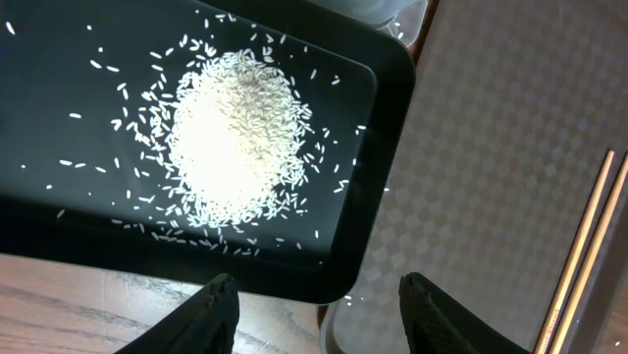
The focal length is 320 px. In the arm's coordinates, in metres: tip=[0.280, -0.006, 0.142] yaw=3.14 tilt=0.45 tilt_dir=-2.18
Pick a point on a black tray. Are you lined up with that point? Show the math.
Black tray: at (53, 87)
Where the gripper would land: (262, 204)
Gap right in the image ≈ -0.131 m
Gap up in the image ≈ 0.079 m
Image right, in the arm's axes = (cos(yaw), sin(yaw)) = (cos(3.14), sin(3.14)) = (-1.000, 0.002)
Image up, in the arm's axes = (-sin(yaw), cos(yaw)) = (-0.002, -1.000)
Move = gap right × image right + gap up × image up = -0.131 × (-1.000, 0.002) + 0.079 × (-0.002, -1.000) = (0.131, -0.079) m
Goal = tip + move = (0.280, -0.006) + (0.131, -0.079) = (0.411, -0.085) m
Length of the move = √(0.131² + (-0.079)²) = 0.153 m
Lined up (within 0.02 m)? 0.153 ≥ 0.02, so no
